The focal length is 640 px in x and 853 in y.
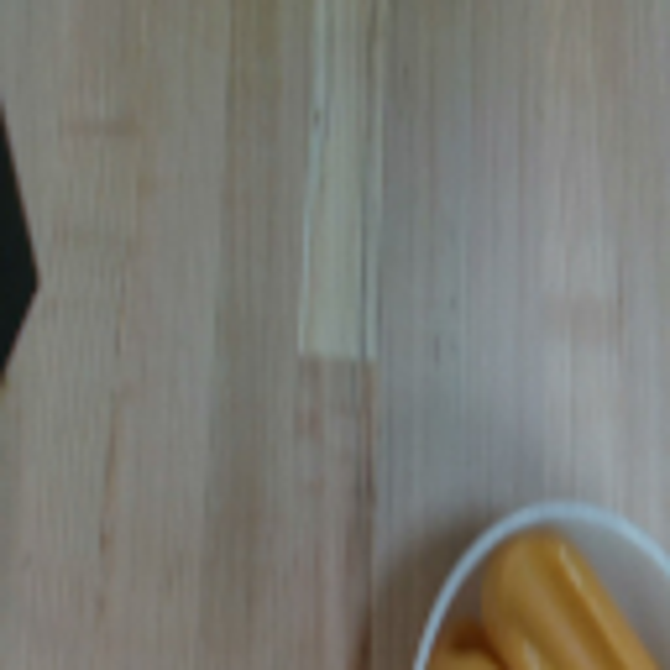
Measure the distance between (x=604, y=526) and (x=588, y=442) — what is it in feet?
0.154

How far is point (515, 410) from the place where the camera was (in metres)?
0.270

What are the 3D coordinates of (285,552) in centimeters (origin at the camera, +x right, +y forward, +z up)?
(-2.0, 26.1, -6.6)

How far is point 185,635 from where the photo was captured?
10.11 inches

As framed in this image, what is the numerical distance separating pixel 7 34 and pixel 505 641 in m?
0.278

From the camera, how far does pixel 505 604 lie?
0.722 ft

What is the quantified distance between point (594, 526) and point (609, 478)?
46 mm

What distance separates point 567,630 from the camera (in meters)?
0.218

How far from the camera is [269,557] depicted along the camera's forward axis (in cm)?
26.1

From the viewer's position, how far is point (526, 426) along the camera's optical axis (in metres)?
0.269

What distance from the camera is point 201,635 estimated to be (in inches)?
10.11

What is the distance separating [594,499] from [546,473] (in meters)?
0.020

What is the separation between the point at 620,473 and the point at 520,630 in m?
0.079

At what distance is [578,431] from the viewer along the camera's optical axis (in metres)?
0.269

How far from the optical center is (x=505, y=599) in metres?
0.220

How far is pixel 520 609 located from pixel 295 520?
0.091 meters

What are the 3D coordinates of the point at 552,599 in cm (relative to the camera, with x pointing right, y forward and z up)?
(7.3, 21.9, -6.7)

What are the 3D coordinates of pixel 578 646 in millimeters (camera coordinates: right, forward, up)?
(81, 217, -78)
